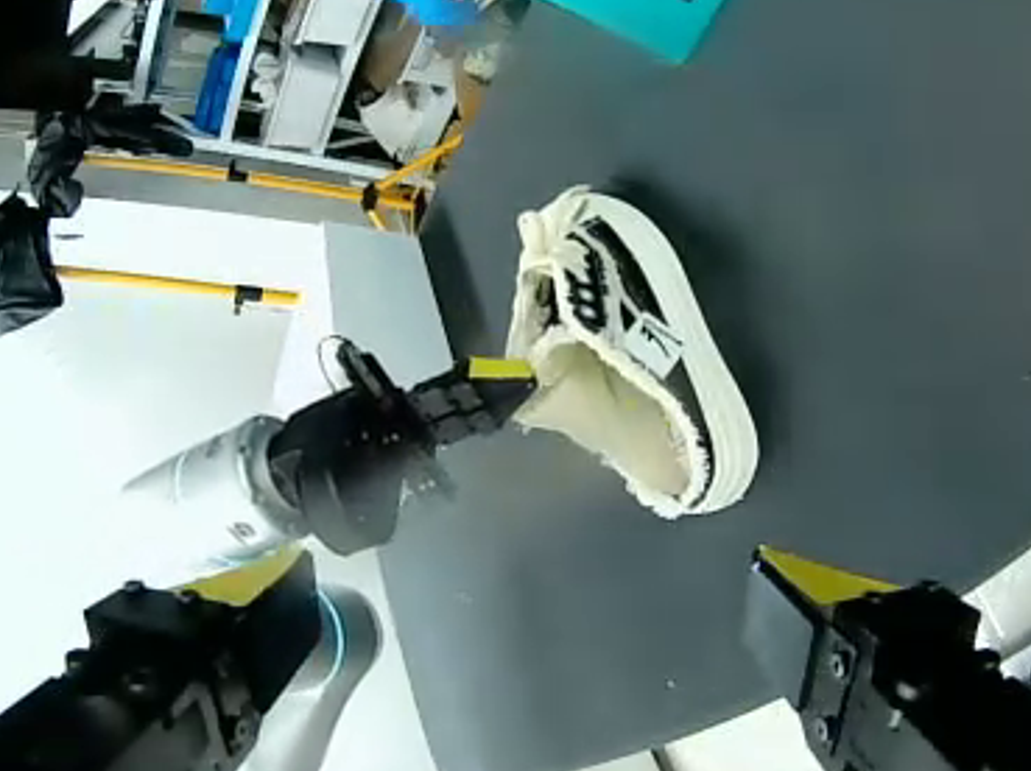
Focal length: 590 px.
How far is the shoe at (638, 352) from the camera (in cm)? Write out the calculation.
Physical size ≈ 12.4 cm
Edge pixels: (526, 405), (703, 322)
Size in pixels = √((703 − 526)² + (405 − 322)²) = 195 px
Distance from the camera = focal length × physical size / size in pixels = 590 × 12.4 / 195 = 37.5 cm
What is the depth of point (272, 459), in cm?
35.8
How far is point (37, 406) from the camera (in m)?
1.371
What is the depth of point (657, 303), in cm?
36.4
